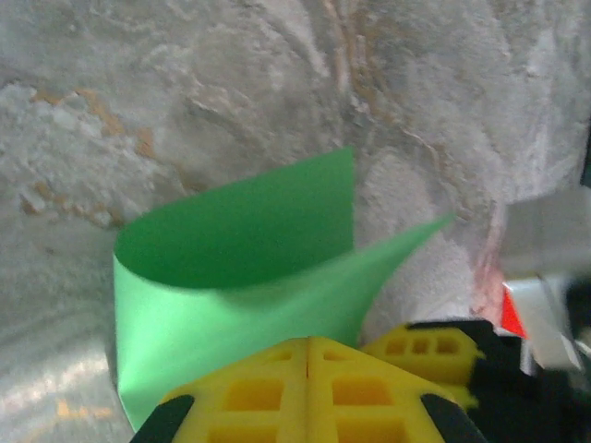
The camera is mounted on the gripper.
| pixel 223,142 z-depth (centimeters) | 10 |
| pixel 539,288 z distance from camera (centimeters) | 8 |
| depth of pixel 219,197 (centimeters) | 10 |
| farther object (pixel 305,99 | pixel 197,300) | pixel 305,99 |
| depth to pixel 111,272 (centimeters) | 9 |
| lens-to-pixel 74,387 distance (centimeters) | 9 |
